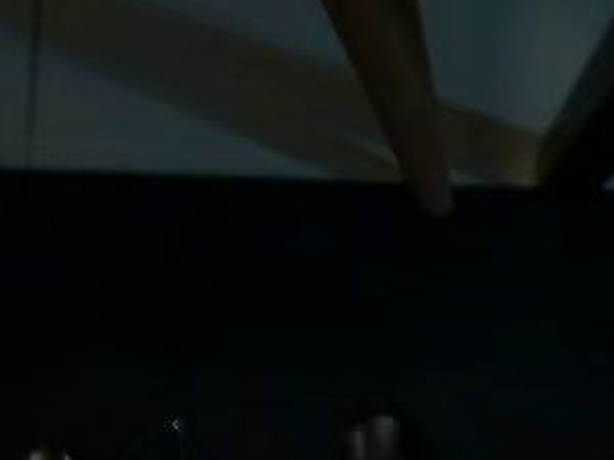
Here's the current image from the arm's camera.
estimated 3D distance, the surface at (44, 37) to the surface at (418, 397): 43.6 cm
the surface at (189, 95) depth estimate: 70.0 cm
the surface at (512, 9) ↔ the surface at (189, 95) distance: 27.0 cm
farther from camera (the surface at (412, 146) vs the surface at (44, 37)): The surface at (44, 37)
